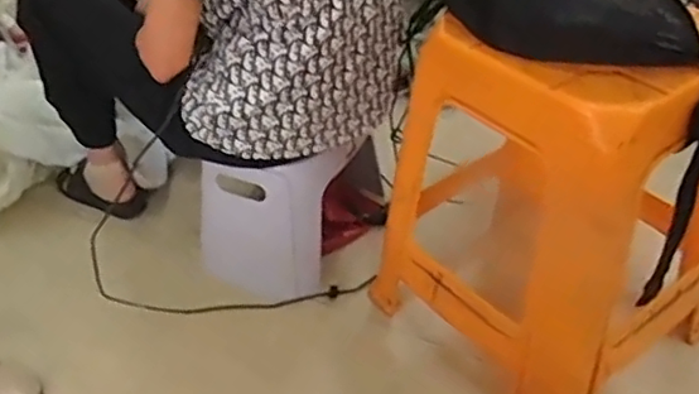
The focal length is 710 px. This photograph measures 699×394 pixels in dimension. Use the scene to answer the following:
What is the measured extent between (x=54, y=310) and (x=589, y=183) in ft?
2.78

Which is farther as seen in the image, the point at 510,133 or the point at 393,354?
the point at 393,354

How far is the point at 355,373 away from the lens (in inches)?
41.61

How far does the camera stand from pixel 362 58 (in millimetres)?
963

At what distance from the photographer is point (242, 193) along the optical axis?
1.08 m

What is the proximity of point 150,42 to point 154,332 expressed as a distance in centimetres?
49.3

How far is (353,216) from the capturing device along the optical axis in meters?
1.27

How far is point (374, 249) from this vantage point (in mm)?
1272

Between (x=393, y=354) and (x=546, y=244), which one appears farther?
(x=393, y=354)

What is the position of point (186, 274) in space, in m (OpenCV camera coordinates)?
(-0.266, 0.125, 1.143)

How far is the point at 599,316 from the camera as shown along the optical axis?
0.86m

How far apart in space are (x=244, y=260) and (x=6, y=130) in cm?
52.2

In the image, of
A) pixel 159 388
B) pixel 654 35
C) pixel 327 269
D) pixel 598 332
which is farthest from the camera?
pixel 327 269

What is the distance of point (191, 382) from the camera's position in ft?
3.42

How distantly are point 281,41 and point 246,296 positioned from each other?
455 mm

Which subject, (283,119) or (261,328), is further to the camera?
(261,328)

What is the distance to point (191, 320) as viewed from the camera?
43.71 inches

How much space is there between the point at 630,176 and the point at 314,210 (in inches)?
19.76

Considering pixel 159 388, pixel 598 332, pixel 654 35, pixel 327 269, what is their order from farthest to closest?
1. pixel 327 269
2. pixel 159 388
3. pixel 598 332
4. pixel 654 35

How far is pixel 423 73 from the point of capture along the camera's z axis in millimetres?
855

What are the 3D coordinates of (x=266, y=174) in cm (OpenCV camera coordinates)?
(-12.3, -3.3, 104.1)

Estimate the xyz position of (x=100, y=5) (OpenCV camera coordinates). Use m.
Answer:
(-0.370, -0.284, 1.020)

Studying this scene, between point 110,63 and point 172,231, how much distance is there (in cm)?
44.4
